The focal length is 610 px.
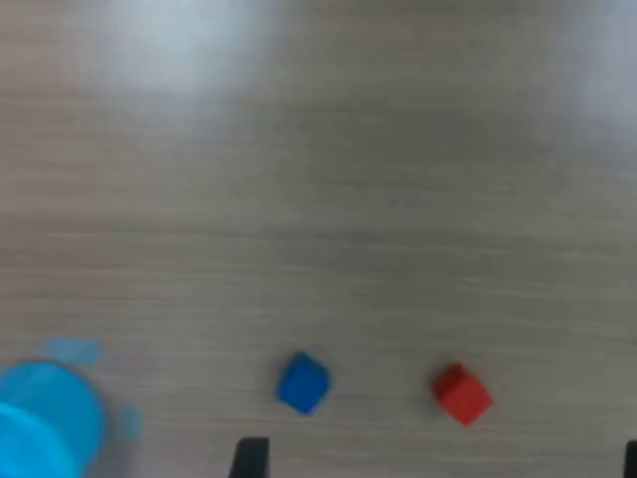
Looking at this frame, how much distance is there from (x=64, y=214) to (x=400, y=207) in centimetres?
21.1

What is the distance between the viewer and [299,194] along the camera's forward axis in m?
0.384

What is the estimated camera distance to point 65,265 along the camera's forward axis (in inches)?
15.35

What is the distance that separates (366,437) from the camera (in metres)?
0.417

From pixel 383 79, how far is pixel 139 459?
0.298 m

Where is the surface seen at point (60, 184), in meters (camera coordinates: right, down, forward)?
(-0.159, -0.035, 0.380)

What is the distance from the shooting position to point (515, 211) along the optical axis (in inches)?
15.33

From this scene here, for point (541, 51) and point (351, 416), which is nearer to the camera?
point (541, 51)

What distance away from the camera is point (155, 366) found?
15.92 inches

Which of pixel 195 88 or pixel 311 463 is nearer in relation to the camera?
pixel 195 88

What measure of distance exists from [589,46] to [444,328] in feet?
0.640

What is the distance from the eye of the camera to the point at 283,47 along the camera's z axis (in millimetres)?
366

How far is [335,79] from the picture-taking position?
371mm

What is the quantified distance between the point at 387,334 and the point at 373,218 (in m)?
0.078

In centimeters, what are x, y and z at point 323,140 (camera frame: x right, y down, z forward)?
(0.4, -6.2, 37.8)

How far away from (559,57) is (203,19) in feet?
0.704

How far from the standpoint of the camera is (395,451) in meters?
0.420

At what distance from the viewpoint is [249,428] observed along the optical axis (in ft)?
1.358

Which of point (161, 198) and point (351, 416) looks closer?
point (161, 198)

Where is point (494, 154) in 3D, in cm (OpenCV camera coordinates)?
(11.0, -5.4, 38.2)
